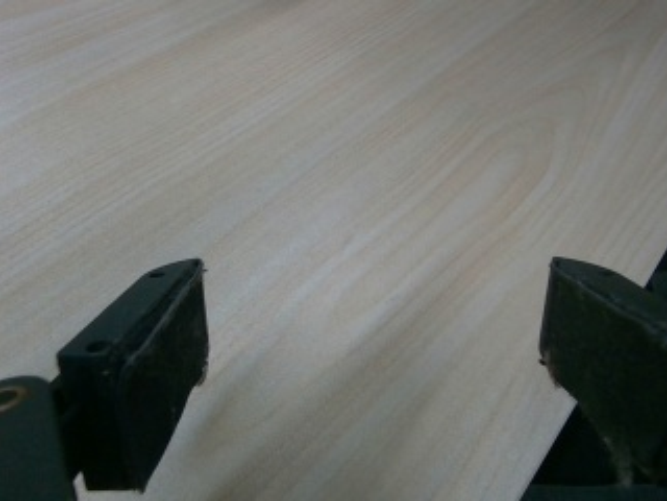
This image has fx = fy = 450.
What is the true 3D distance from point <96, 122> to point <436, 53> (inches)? 5.5in or so.
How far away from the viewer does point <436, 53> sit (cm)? It's 19.7cm away.
